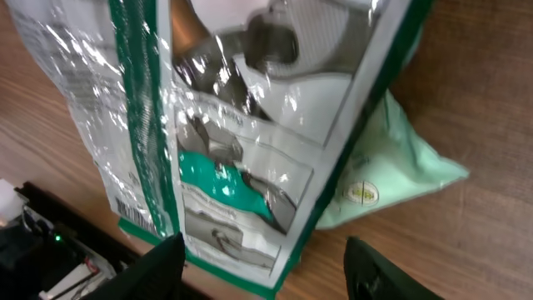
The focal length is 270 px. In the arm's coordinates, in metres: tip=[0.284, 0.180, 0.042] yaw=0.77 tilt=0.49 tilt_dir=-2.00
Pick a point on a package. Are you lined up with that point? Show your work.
Package: at (242, 167)
Going straight down, the gripper lands at: (277, 224)
Offset right in the picture ≈ -0.014 m
Offset up in the picture ≈ 0.023 m
Picture right, in the arm's axes = (cos(yaw), sin(yaw)) = (cos(0.77), sin(0.77)) = (0.718, 0.696)
Picture up, in the arm's axes = (-sin(yaw), cos(yaw)) = (-0.696, 0.718)
Move = offset right · picture right + offset up · picture up = -0.014 · (0.718, 0.696) + 0.023 · (-0.696, 0.718) = (-0.026, 0.007) m
Goal = tip + move = (0.284, 0.180) + (-0.026, 0.007) = (0.258, 0.187) m
Distance to move = √((-0.026)² + 0.007²) = 0.027 m
Lined up (within 0.02 m)? 0.027 ≥ 0.02, so no
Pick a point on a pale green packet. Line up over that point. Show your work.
Pale green packet: at (391, 176)
Going straight down, the gripper lands at: (277, 224)
Offset right in the picture ≈ 0.033 m
Offset up in the picture ≈ 0.025 m
Picture right, in the arm's axes = (cos(yaw), sin(yaw)) = (cos(0.77), sin(0.77)) = (0.718, 0.696)
Picture up, in the arm's axes = (-sin(yaw), cos(yaw)) = (-0.696, 0.718)
Move = offset right · picture right + offset up · picture up = 0.033 · (0.718, 0.696) + 0.025 · (-0.696, 0.718) = (0.006, 0.041) m
Goal = tip + move = (0.284, 0.180) + (0.006, 0.041) = (0.290, 0.221) m
Distance to move = √(0.006² + 0.041²) = 0.041 m
Lined up to begin with (within 0.02 m)? 0.041 ≥ 0.02, so no
